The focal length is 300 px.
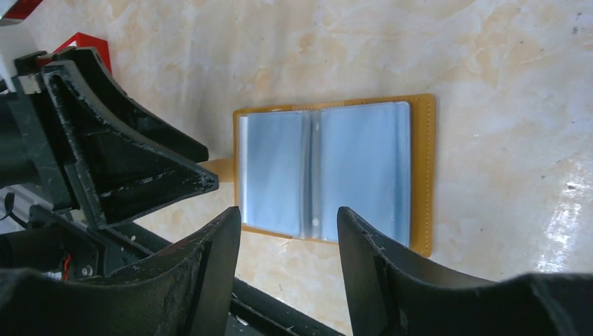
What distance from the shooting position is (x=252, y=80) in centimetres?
25.6

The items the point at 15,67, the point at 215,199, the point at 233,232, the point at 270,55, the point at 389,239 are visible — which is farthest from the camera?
the point at 215,199

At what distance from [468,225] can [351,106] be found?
0.106 meters

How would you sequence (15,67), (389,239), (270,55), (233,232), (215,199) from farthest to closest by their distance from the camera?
(215,199), (270,55), (15,67), (233,232), (389,239)

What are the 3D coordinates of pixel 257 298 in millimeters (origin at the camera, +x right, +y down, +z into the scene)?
(-35, 115, 270)

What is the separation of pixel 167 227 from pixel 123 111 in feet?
0.458

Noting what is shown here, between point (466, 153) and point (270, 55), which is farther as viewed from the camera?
point (270, 55)

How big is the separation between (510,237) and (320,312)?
0.142m

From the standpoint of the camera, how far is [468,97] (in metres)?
0.179

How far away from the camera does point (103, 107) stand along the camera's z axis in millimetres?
172

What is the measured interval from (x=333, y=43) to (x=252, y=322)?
0.244 m

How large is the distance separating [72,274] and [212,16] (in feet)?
1.273

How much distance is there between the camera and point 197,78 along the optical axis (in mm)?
288

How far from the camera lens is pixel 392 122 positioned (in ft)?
0.639

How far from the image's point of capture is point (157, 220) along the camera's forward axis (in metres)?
0.329

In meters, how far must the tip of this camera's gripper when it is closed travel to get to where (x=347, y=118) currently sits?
0.090

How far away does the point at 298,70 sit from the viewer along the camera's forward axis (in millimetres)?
234

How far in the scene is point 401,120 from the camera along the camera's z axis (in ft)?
0.634

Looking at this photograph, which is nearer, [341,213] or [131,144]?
[341,213]

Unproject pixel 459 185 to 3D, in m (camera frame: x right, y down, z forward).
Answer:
(0.099, 0.010, 0.183)

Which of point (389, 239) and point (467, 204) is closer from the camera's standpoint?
point (389, 239)

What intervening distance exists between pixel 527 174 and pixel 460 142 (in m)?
0.038

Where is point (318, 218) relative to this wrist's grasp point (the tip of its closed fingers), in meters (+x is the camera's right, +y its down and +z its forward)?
(0.020, 0.016, 0.078)

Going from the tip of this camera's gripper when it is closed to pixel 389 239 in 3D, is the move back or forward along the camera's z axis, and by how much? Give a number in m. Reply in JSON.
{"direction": "back", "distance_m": 0.048}

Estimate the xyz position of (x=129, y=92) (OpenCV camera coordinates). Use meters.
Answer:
(-0.192, -0.088, 0.343)

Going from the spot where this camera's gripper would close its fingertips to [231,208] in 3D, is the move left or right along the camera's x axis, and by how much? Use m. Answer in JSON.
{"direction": "left", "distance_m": 0.025}

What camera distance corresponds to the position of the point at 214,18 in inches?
10.80
